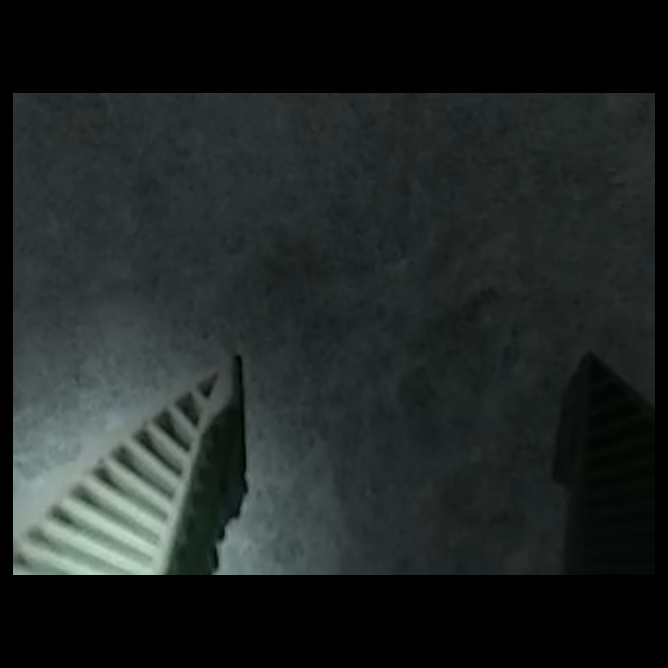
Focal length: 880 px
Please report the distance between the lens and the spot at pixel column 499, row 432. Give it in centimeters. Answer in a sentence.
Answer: That's 15.9 centimetres.
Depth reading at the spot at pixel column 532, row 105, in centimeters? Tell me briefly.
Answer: Maybe 15.8 centimetres.
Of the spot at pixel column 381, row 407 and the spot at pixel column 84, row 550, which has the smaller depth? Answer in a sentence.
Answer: Pretty sure it's the spot at pixel column 84, row 550.
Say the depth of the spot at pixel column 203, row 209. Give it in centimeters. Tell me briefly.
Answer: Looks like 15.9 centimetres.
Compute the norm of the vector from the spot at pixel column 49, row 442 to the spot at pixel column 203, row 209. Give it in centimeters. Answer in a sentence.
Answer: My estimate is 4.9 centimetres.
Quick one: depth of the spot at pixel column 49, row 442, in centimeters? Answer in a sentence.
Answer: The camera is 16.0 centimetres from the spot at pixel column 49, row 442.
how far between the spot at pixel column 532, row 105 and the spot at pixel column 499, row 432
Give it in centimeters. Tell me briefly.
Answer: 5.9 centimetres or so.
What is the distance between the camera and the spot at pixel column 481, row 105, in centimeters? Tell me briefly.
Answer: Maybe 15.8 centimetres.
